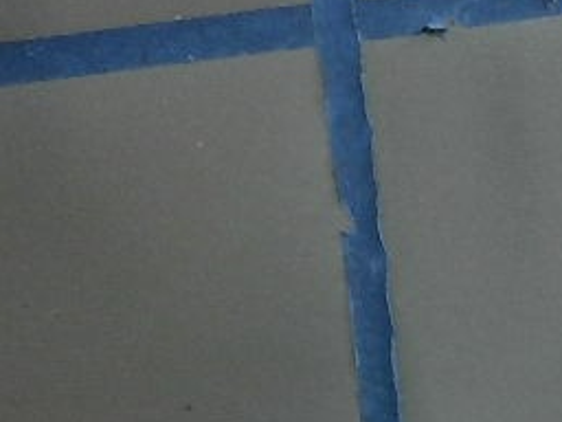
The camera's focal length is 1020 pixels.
In camera coordinates, the surface at (323, 135) has a depth of 9.1 inches.
Along the camera's viewing axis, the surface at (255, 370) is 8.9 inches out.
Relative to the camera, the surface at (69, 71) sits at a depth of 9.3 inches.
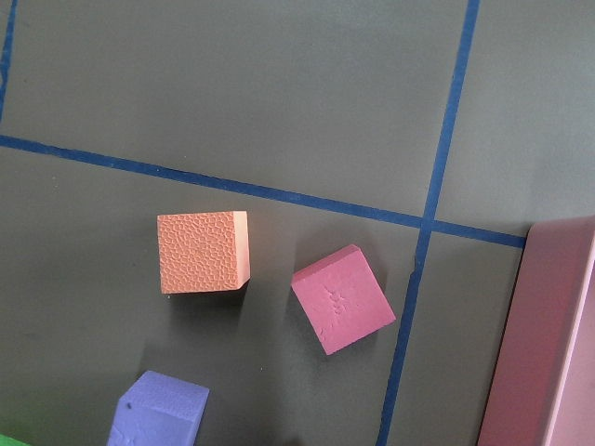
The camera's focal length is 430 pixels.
In camera coordinates, the surface at (99, 255) has a depth of 15.3 inches.
Along the camera's viewing axis, the surface at (442, 294) is 15.1 inches out.
Relative to the camera, the surface at (258, 325) sits at a depth of 15.3 inches.
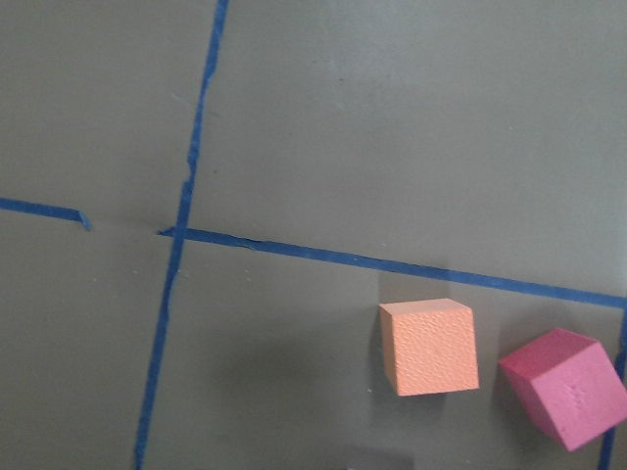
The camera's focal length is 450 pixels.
In camera coordinates, the surface at (544, 344) has a depth of 14.9 inches.
Along the camera's viewing axis, the surface at (384, 342) is 15.1 inches out.
Relative to the camera, the surface at (117, 65) sits at a depth of 15.6 inches.
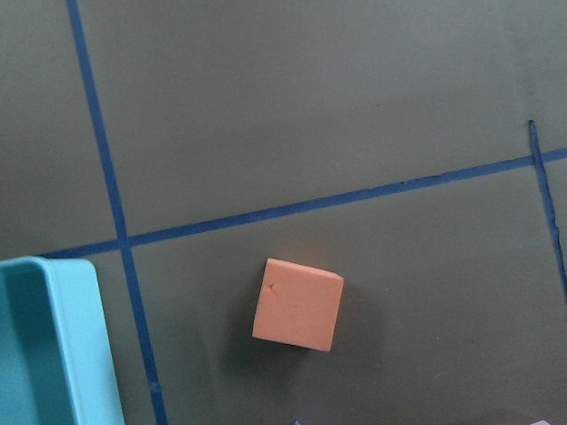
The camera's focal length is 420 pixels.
In camera coordinates, the surface at (543, 239) has a depth of 16.1 inches.
Along the camera's viewing axis, the surface at (363, 45) is 15.9 inches out.
Relative to the camera, the surface at (250, 101) sits at a depth of 15.6 inches.
